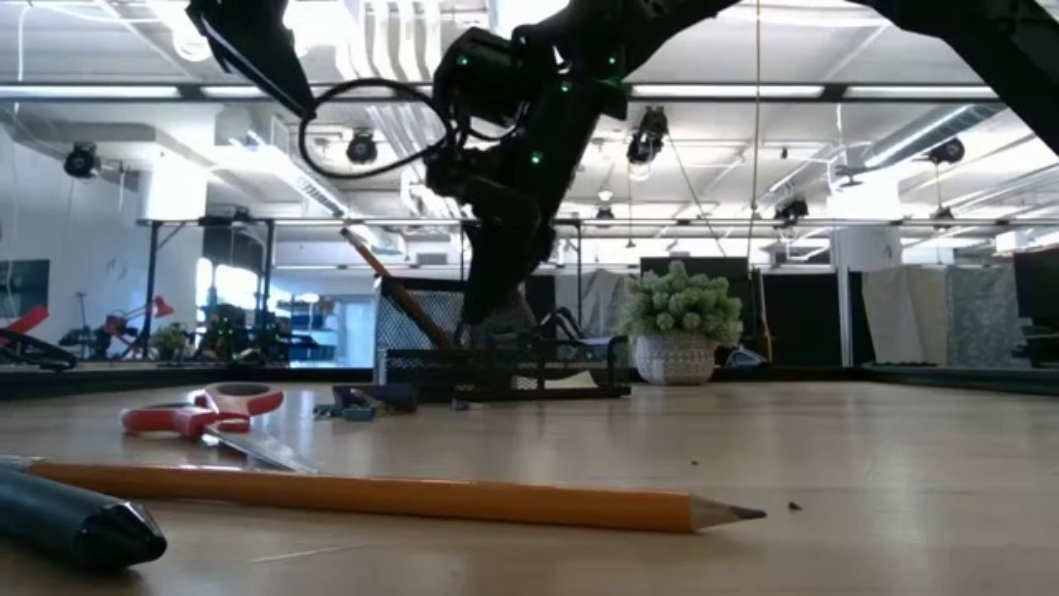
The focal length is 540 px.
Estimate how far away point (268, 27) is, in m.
0.375
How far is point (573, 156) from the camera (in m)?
0.426
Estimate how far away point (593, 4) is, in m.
0.403
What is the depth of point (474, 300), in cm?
42.5
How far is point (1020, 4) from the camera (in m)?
0.381
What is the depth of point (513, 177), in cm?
41.7
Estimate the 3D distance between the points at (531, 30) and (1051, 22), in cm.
36.5
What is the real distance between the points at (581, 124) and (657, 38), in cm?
10.2
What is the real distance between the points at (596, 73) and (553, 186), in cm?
10.8
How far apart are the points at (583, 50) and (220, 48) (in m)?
0.294
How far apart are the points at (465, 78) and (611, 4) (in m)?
0.124
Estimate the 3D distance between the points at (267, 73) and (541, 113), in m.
0.198
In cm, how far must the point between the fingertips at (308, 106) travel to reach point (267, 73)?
3.9
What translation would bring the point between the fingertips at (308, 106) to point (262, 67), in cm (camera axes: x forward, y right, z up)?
-3.6, -1.7, 1.5
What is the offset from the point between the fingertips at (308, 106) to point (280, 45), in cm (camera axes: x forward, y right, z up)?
-3.4, -0.6, 3.1
